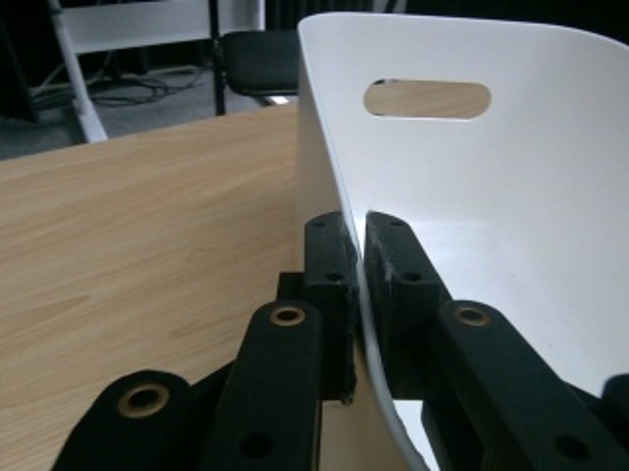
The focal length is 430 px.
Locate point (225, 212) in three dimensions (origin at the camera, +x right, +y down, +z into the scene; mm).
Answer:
(-70, -18, 333)

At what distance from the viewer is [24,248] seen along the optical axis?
11.45 inches

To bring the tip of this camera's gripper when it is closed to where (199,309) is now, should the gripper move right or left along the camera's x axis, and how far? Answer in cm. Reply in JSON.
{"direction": "left", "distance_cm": 8.1}

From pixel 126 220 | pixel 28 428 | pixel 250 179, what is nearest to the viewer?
pixel 28 428

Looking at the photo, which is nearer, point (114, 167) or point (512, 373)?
point (512, 373)

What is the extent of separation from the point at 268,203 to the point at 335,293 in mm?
275

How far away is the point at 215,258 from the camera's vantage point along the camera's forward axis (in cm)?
29.5

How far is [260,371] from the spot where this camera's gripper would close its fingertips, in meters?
0.06

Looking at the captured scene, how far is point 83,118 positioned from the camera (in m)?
1.61

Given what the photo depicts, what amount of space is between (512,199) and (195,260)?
227 mm

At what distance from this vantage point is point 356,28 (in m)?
0.24

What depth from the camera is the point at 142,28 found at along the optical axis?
1620 millimetres

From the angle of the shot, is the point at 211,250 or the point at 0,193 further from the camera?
the point at 0,193

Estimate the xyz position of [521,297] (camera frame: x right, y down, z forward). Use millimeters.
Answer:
(134, 40, 275)

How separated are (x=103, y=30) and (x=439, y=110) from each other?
1.53m

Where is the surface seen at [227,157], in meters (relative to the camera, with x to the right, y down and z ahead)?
(-0.081, -0.072, 0.395)

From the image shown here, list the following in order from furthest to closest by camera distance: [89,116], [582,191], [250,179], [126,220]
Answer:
[89,116], [250,179], [126,220], [582,191]

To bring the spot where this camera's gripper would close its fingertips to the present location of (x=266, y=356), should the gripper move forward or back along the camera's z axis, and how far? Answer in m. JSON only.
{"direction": "back", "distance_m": 0.049}

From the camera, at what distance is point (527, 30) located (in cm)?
25.2

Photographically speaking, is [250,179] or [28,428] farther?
[250,179]

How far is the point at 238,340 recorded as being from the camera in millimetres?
245

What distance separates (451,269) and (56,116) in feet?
6.16

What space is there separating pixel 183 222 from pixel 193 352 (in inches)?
4.61

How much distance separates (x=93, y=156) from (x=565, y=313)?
0.40 metres

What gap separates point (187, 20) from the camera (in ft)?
5.53

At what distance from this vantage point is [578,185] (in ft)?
0.87

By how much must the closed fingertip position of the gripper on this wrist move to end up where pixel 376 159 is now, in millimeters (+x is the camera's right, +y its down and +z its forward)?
(32, -58, 178)
